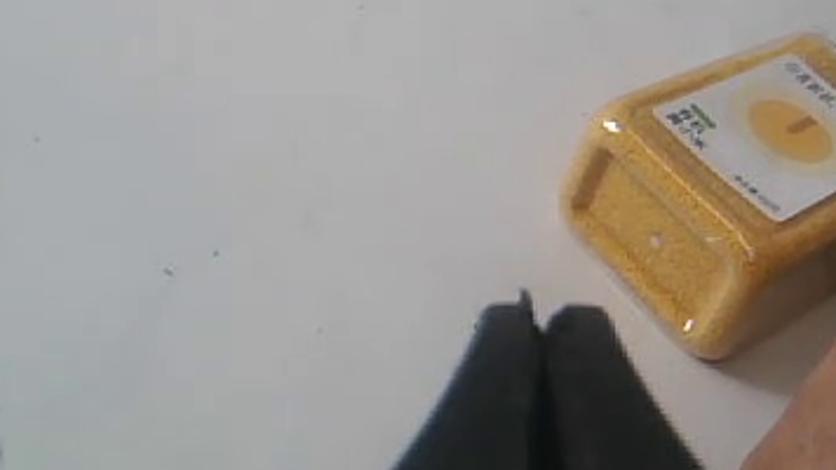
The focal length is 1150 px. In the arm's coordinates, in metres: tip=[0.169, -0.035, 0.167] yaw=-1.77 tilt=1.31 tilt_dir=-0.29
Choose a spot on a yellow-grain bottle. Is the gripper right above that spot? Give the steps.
Yellow-grain bottle: pixel (757, 184)
Spot straight below the gripper: below the image
Offset right in the image ≈ 0.118 m
Offset up in the image ≈ 0.202 m
Image right, in the arm's axes = (cos(yaw), sin(yaw)) = (cos(-1.77), sin(-1.77)) = (-0.198, -0.980)
Image up, in the arm's axes = (-sin(yaw), cos(yaw)) = (0.980, -0.198)
Move = offset right · image right + offset up · image up = 0.118 · (-0.198, -0.980) + 0.202 · (0.980, -0.198) = (0.175, -0.156) m
New position = tip + move = (0.169, -0.035) + (0.175, -0.156) = (0.344, -0.191) m
Length of the move = √(0.175² + (-0.156)²) = 0.234 m
Lined up (within 0.02 m)? 0.234 ≥ 0.02, so no
